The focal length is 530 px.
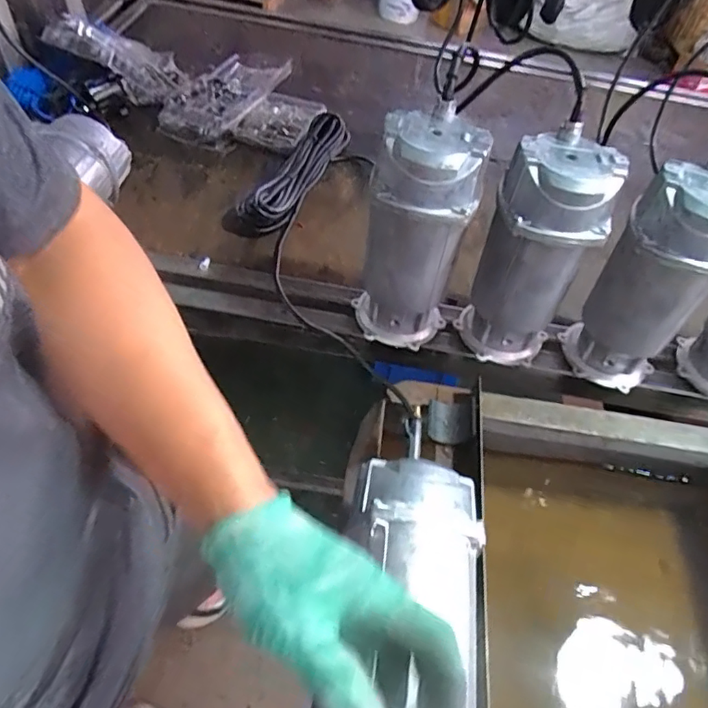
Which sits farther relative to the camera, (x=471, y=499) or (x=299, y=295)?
(x=299, y=295)

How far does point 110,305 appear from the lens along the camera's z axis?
34.1 cm

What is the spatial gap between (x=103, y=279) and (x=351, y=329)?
465 mm

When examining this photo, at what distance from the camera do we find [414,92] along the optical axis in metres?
1.276

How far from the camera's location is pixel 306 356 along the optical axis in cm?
172.9

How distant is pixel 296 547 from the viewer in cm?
28.7

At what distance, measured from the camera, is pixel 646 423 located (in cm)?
72.9

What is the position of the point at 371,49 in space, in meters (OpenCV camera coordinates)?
(0.048, -0.838, 1.469)

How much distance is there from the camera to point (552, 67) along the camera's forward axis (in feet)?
4.604

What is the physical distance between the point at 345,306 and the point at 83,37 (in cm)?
73.7

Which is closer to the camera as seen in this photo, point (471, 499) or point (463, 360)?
point (471, 499)

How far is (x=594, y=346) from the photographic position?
2.412 feet

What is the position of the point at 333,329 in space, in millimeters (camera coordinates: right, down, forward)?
(-30, -36, 779)

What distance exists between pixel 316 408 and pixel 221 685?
0.829m

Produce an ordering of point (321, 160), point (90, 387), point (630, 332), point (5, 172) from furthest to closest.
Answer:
point (321, 160) → point (630, 332) → point (90, 387) → point (5, 172)

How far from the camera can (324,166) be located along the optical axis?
1.027 m

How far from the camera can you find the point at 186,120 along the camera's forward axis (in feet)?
3.603

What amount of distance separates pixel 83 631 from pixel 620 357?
2.264ft

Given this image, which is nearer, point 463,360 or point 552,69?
point 463,360

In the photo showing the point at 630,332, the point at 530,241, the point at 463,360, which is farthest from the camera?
the point at 463,360

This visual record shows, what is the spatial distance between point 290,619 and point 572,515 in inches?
25.31

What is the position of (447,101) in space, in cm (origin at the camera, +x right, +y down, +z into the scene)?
(10.7, -28.8, 60.5)

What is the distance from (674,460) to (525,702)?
0.383 m
